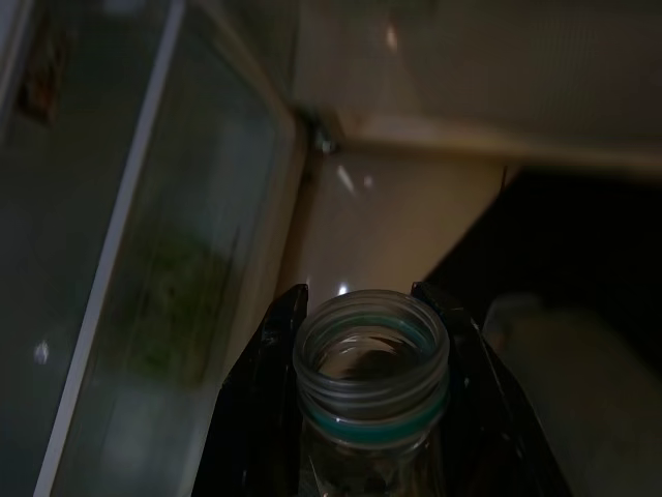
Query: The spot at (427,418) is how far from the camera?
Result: Estimated at 7.0 cm.
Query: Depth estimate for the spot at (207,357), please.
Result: The spot at (207,357) sits about 44.2 cm away.
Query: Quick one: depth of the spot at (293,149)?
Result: I'd say 52.8 cm.
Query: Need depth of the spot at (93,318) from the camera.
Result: It's 28.5 cm away.
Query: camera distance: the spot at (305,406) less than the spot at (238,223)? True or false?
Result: True.
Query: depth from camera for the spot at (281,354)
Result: Looks like 7.5 cm.
